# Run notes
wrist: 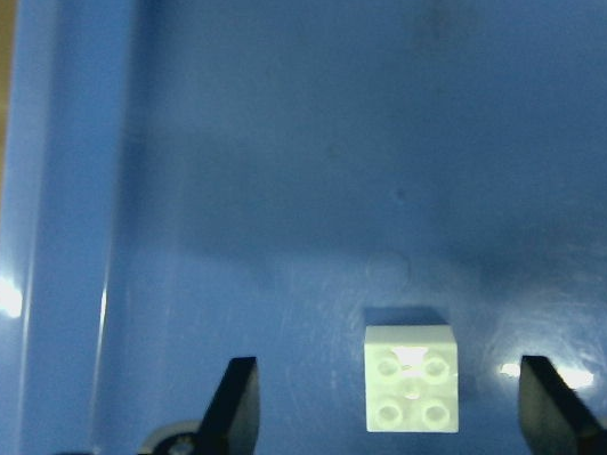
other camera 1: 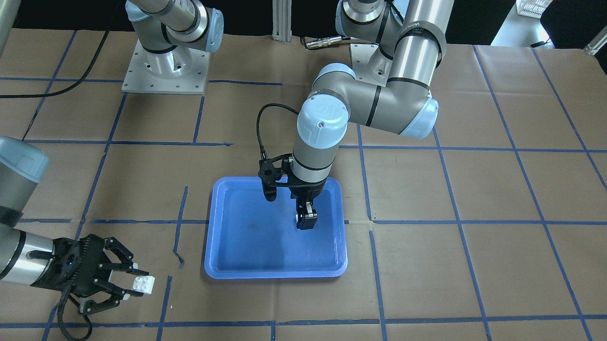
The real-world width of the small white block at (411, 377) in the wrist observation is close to 1.3 inches.
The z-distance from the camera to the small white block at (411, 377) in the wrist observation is 7.4 inches.
